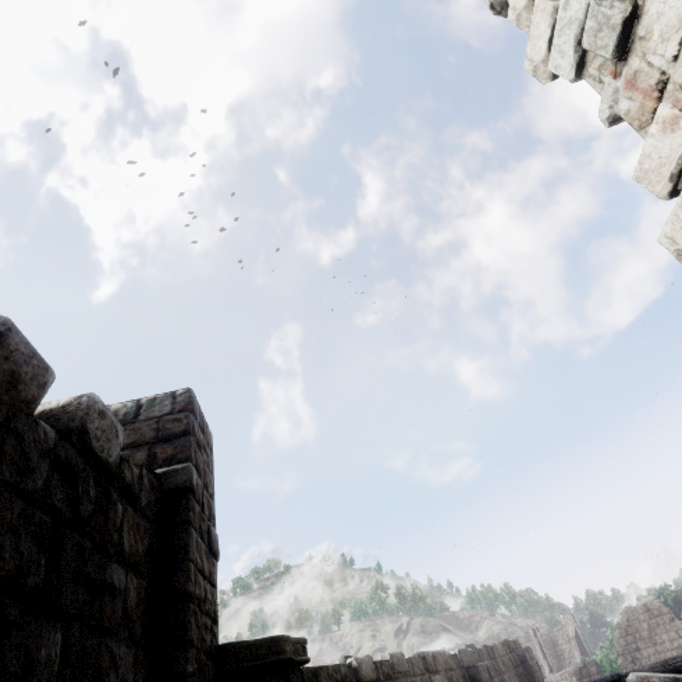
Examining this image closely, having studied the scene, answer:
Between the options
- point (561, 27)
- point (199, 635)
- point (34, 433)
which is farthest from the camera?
point (199, 635)

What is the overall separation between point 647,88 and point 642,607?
75.7 feet

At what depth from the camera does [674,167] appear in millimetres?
3071

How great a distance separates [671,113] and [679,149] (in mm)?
246

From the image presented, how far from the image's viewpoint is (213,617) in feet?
16.5

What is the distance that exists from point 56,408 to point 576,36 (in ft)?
16.2

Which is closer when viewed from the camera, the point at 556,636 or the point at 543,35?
the point at 543,35

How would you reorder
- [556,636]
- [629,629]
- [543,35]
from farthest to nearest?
[556,636] > [629,629] > [543,35]

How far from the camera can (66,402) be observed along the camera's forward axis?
10.9 ft

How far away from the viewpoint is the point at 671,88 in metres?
2.92

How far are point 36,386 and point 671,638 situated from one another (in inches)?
966

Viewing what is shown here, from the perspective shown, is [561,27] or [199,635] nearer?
[561,27]

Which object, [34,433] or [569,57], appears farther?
[569,57]

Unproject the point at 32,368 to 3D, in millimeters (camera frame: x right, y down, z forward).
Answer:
(-1836, 147, 2564)

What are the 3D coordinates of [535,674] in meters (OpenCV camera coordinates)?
(6.75, 11.67, 17.20)

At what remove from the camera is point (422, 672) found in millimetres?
11169

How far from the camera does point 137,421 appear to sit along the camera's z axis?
5327mm

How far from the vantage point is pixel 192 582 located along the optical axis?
4.41 metres

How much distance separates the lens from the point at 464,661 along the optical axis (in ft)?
43.0

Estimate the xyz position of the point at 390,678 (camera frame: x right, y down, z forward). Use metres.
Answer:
(0.96, 6.98, 10.00)

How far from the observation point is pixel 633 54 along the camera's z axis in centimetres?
310

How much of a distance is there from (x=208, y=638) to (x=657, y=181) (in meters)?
5.69

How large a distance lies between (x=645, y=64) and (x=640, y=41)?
0.16 m
